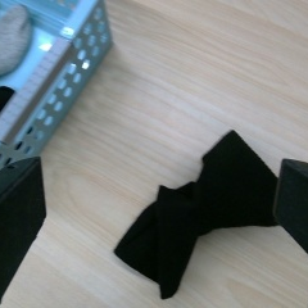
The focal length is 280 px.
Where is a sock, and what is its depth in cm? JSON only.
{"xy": [209, 207], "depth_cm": 20.2}
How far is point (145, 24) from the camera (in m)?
0.276
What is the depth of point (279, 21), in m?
0.261
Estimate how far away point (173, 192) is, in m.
0.225
